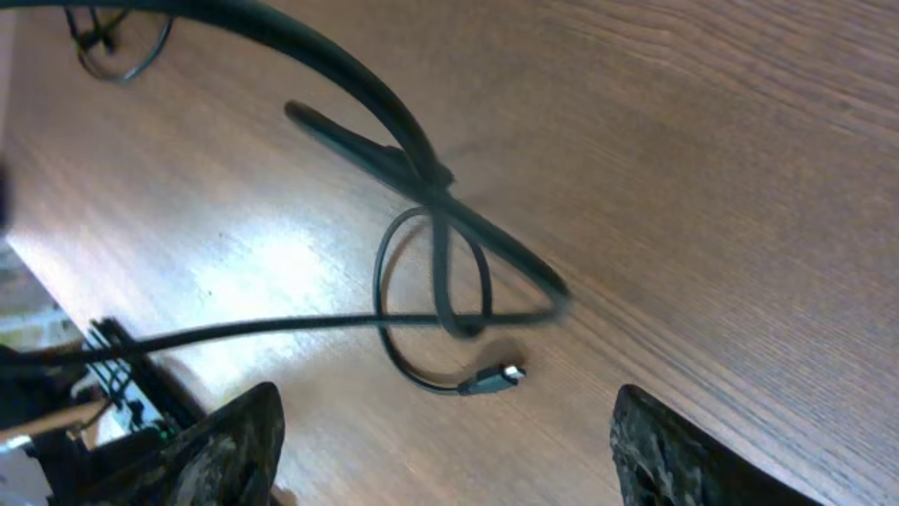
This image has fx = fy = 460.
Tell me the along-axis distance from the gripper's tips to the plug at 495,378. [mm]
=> 181 mm more.
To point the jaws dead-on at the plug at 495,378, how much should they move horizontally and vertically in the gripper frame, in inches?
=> It's 1.3 in right and 5.6 in down.
